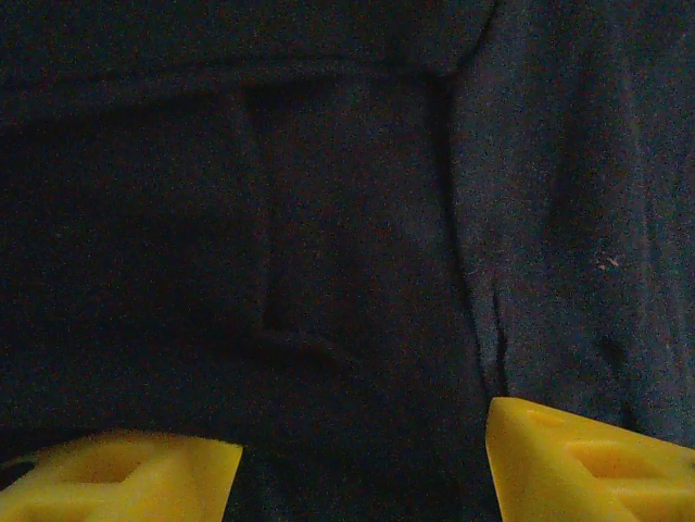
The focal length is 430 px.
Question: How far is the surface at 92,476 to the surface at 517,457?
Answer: 72 mm

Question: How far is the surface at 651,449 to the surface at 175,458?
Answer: 76 mm

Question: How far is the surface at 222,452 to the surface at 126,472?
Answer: 19 mm

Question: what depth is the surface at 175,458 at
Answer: 67 mm

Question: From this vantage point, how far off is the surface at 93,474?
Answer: 68 mm

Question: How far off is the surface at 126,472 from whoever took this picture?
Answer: 71 mm

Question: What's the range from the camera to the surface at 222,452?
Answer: 85 mm

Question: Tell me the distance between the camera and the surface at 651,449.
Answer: 67 mm

